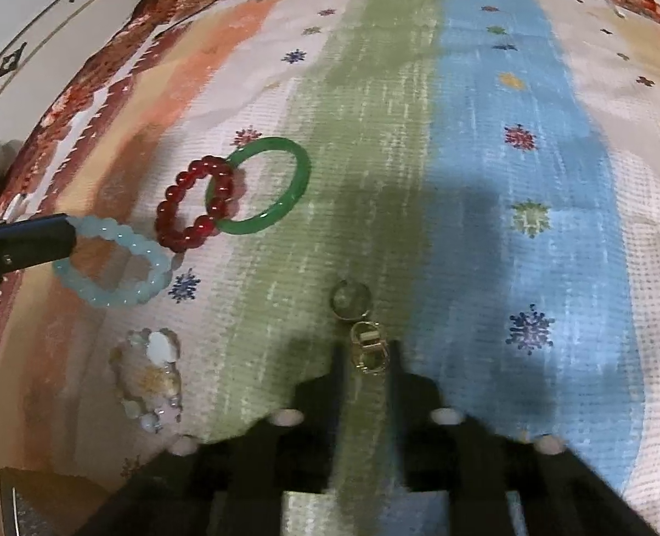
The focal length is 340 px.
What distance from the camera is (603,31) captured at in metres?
0.21

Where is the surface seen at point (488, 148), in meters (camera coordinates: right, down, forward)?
(0.092, -0.072, 0.176)

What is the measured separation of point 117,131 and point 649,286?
1.630 ft

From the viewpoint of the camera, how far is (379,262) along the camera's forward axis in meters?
0.17

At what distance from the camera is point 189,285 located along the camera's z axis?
18.9cm

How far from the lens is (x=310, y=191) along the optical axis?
0.20 meters

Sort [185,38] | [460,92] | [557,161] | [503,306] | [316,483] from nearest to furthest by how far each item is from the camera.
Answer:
[316,483], [503,306], [557,161], [460,92], [185,38]

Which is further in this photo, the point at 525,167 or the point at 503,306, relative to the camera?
the point at 525,167

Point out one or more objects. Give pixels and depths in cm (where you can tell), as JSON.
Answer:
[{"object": "pale mixed-stone bracelet", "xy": [151, 381]}, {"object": "round metal ring", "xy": [350, 297]}, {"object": "woven striped cloth", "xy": [478, 192], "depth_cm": 16.6}, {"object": "pale blue bead bracelet", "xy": [113, 269]}]

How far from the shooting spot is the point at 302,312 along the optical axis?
6.43 inches

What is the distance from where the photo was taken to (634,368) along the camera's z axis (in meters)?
0.10

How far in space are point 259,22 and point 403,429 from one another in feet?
1.52

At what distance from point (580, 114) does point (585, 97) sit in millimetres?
28

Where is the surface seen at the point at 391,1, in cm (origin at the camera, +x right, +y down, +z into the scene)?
(6.1, -31.1, 29.7)

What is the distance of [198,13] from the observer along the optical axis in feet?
1.50

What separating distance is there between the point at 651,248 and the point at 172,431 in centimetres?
28.2

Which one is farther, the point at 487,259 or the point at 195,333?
the point at 195,333

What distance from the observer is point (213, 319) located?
0.17 metres
